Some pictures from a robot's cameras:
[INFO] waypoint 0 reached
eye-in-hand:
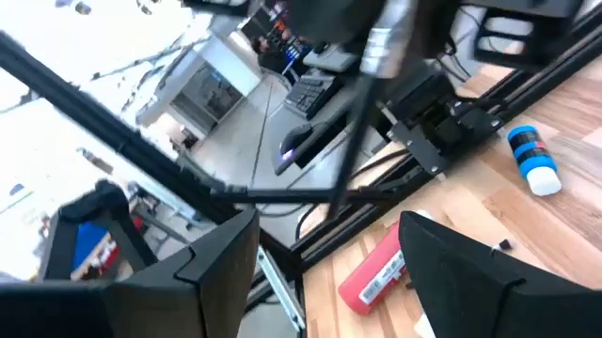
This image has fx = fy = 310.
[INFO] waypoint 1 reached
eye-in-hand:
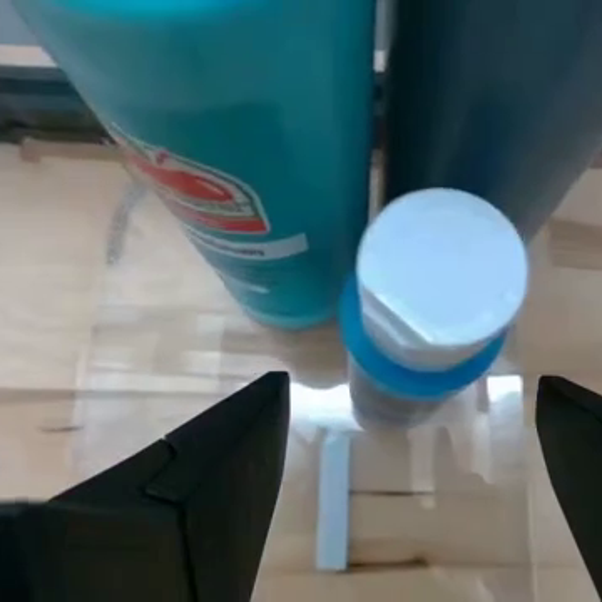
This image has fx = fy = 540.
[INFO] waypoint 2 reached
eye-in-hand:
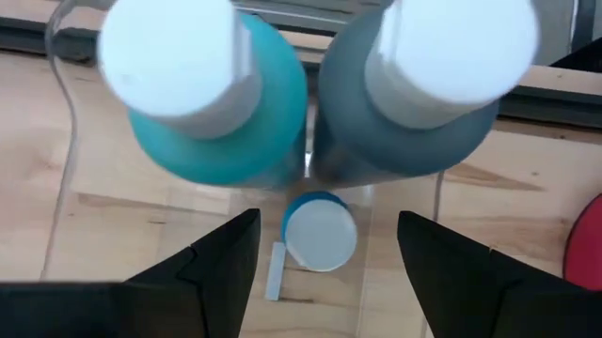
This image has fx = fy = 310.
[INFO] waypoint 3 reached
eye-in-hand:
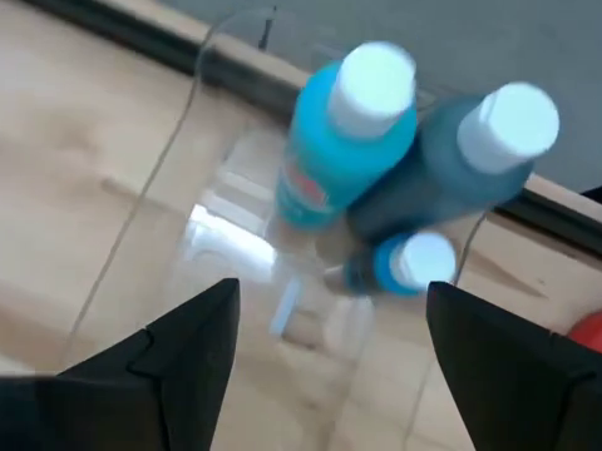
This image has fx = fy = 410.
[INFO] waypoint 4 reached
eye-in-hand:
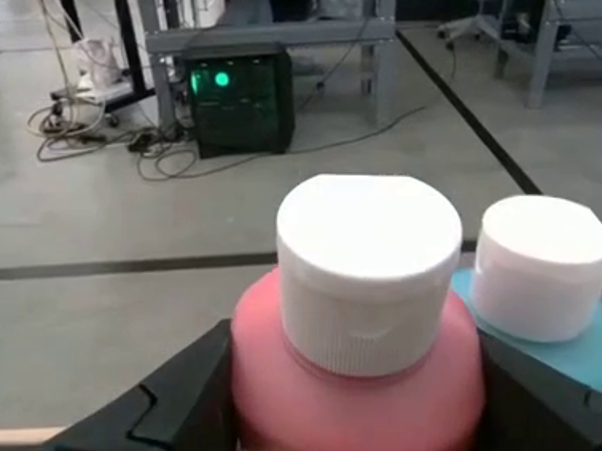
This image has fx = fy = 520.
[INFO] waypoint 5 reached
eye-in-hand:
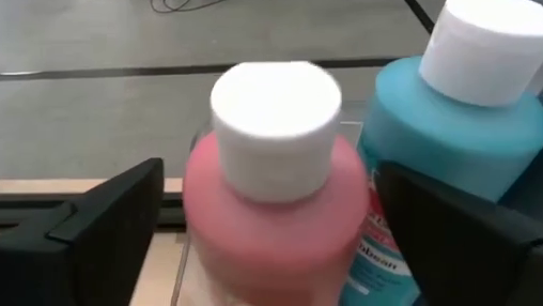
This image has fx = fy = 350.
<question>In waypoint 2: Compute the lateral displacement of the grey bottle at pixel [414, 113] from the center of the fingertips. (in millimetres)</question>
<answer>Right by 14 mm.</answer>
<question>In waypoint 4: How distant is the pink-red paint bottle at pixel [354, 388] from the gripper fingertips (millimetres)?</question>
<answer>26 mm.</answer>
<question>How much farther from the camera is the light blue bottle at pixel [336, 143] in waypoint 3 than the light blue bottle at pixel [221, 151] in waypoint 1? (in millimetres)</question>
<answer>77 mm.</answer>
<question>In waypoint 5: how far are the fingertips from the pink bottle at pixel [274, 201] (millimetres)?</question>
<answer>29 mm.</answer>
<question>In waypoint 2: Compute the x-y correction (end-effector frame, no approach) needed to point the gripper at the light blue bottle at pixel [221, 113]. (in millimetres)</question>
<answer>Left by 26 mm, then up by 45 mm.</answer>
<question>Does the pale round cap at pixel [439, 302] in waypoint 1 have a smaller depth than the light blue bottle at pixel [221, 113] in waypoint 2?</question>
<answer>No.</answer>
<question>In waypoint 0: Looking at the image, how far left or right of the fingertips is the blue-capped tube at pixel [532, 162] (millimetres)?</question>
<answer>Right by 260 mm.</answer>
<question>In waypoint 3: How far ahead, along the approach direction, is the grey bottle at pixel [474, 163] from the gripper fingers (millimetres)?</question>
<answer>61 mm.</answer>
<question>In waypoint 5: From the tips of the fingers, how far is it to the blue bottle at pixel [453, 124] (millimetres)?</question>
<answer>51 mm.</answer>
